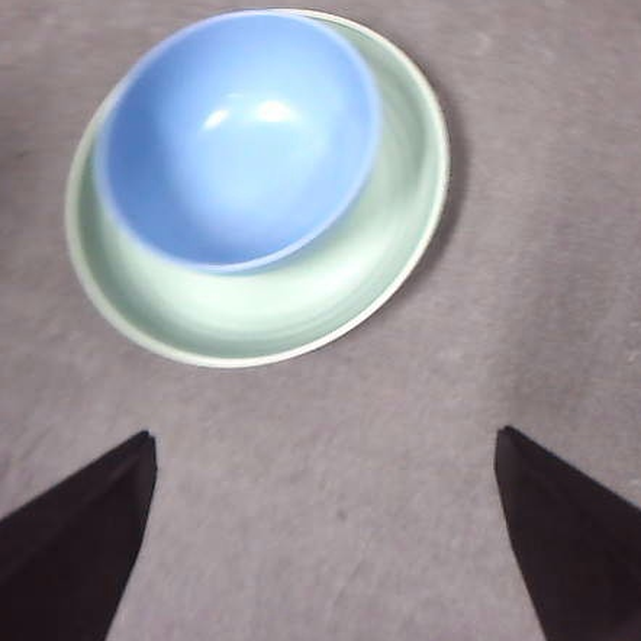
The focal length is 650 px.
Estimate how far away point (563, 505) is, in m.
0.093
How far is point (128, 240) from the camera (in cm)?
35.9
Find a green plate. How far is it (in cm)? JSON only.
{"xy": [202, 318], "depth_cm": 33.9}
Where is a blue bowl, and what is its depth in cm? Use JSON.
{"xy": [237, 142], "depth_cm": 37.2}
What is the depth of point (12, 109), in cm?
40.8
